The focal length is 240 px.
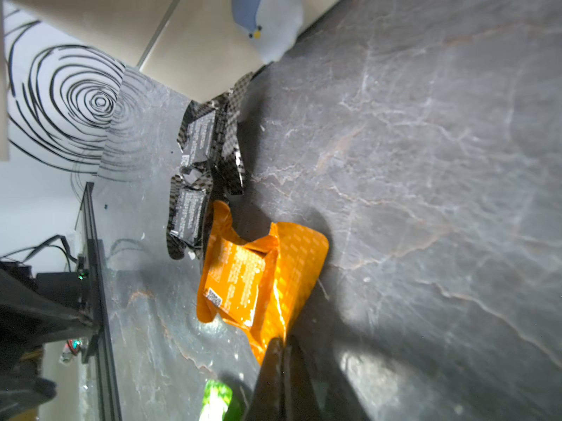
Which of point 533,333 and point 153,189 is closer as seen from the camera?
point 533,333

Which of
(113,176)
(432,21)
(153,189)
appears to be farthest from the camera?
(113,176)

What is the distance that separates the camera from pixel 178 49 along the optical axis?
0.434 ft

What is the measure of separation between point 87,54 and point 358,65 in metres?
0.621

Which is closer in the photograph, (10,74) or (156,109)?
(156,109)

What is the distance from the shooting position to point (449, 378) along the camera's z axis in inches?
2.70

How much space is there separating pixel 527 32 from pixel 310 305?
0.110 meters

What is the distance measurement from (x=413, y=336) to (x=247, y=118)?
0.461 feet

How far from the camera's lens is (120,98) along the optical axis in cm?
45.9

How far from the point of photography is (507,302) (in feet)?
0.205

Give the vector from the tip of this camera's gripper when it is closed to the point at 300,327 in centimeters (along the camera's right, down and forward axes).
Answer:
(0.8, -0.1, 1.0)

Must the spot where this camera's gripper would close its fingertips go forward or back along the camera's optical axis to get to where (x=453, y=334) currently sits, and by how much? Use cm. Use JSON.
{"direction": "back", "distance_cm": 2.6}

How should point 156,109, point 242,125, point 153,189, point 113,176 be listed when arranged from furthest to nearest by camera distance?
point 113,176
point 156,109
point 153,189
point 242,125

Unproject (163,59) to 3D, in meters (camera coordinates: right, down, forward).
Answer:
(-0.069, -0.083, 0.138)

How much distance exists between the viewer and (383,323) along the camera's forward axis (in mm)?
83

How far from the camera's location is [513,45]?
0.069 metres

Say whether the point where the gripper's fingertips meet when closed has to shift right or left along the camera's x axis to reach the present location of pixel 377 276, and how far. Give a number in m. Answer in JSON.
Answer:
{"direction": "right", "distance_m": 0.034}

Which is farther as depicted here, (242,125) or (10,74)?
(10,74)

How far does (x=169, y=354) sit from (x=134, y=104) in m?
0.359

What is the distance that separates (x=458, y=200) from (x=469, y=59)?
43mm

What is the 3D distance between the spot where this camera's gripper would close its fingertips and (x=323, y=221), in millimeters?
50

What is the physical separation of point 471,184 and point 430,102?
1.19 inches

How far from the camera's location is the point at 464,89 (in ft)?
0.248

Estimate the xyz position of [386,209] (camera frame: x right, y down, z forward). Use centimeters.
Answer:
(3.9, 0.0, 8.7)

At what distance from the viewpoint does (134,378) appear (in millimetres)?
226

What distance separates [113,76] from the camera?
0.519m

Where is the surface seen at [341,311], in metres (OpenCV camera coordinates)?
(0.024, 0.038, 0.094)
